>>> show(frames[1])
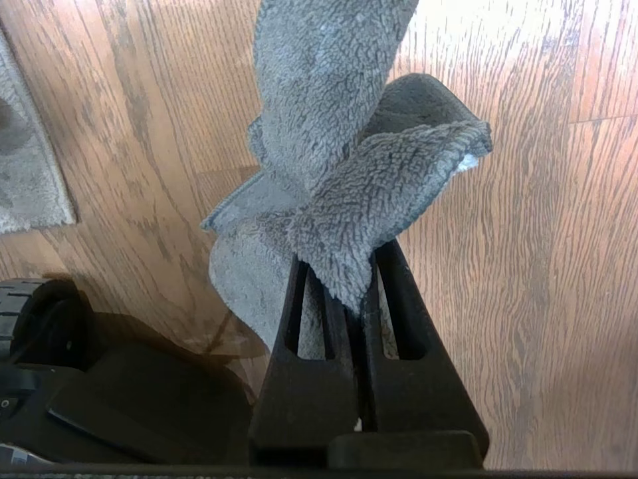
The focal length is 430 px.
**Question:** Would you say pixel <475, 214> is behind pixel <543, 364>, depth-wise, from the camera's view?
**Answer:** No.

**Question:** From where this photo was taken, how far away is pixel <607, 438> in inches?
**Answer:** 24.8

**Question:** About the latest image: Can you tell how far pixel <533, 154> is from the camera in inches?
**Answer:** 17.6

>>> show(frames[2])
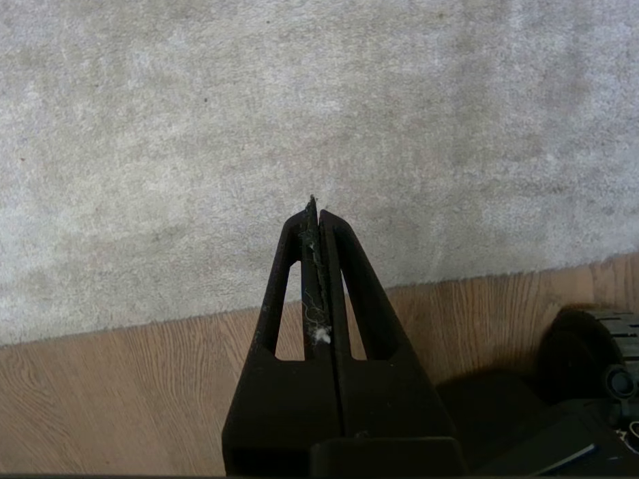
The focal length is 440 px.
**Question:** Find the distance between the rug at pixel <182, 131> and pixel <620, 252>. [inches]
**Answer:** 18.9

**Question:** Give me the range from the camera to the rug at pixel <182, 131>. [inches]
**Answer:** 16.6

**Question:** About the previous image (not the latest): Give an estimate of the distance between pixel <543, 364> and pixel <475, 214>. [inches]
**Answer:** 9.9

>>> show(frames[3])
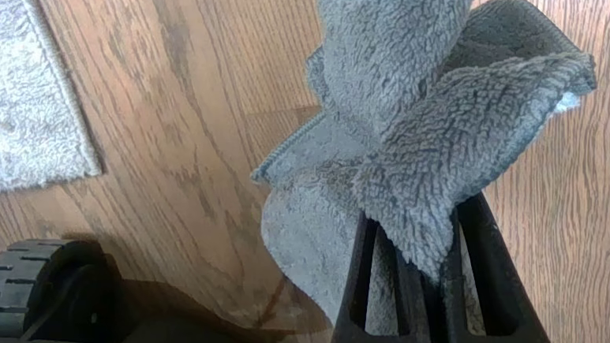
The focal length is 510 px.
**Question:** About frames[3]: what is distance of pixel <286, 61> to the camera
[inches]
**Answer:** 17.4

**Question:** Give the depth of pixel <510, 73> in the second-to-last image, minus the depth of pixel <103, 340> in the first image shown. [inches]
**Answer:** -4.9

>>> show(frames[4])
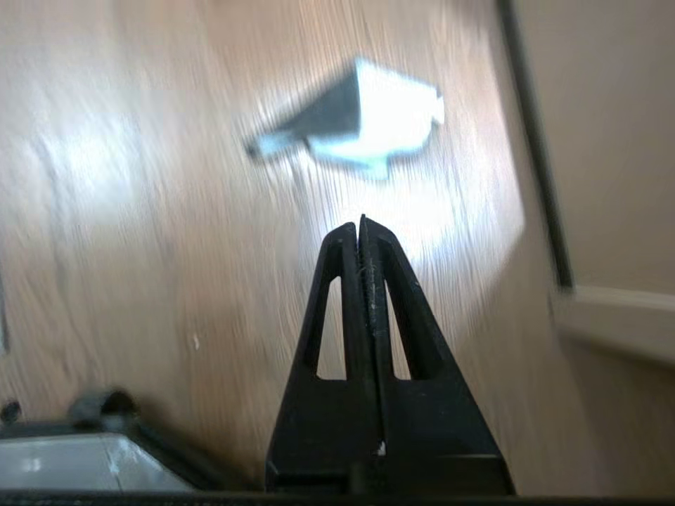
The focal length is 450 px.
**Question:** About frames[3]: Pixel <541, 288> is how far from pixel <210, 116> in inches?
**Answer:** 14.7

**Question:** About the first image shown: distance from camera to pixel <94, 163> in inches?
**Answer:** 17.4

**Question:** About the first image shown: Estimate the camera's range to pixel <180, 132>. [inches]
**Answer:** 16.9

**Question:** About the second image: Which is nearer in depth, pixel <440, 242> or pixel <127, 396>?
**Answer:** pixel <440, 242>

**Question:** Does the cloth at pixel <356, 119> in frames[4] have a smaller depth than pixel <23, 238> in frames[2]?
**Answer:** No.

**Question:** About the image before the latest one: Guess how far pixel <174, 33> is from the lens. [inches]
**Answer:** 17.6

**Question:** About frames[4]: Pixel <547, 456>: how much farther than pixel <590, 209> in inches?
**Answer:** 4.9

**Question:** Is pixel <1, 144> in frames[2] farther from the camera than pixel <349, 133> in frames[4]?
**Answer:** No.

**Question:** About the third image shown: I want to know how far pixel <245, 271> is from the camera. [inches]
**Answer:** 21.2

